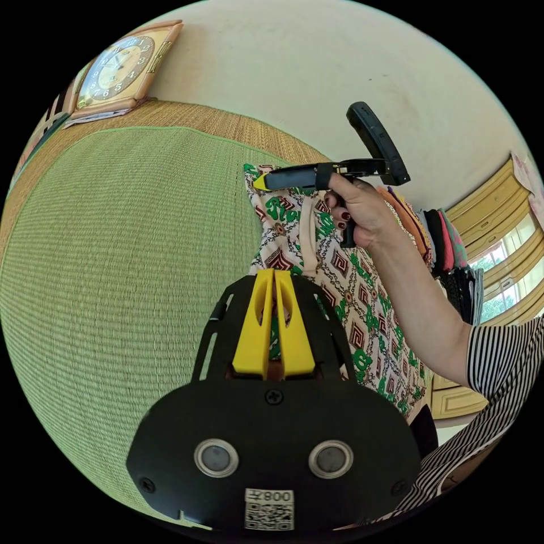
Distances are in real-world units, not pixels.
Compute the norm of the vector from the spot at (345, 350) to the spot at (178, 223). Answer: 22.0 centimeters
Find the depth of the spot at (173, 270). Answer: 15.8 centimeters
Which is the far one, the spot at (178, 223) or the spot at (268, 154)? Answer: The spot at (268, 154)
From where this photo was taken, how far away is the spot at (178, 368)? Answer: 12.8 centimeters
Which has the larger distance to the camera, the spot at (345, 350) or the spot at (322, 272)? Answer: The spot at (322, 272)
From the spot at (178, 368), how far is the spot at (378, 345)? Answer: 35.3 centimeters
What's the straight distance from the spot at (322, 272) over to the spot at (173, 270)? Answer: 22.7 centimeters
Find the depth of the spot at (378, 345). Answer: 27.8 centimeters
